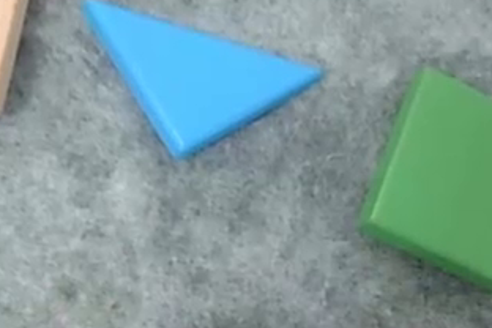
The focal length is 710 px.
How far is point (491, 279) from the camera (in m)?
0.143
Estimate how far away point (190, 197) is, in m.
0.141
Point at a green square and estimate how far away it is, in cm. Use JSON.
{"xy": [465, 178], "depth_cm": 14.3}
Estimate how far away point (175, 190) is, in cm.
14.1
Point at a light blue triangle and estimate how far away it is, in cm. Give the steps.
Location: (194, 85)
Opposite edges: (169, 149), (204, 33)
Apparent span = sqrt((204 - 169)**2 + (149 - 33)**2) = 121 px
Actual span ~ 2.4 cm
Depth = focal length * actual span / apparent span = 710 * 2.4 / 121 = 14.1 cm
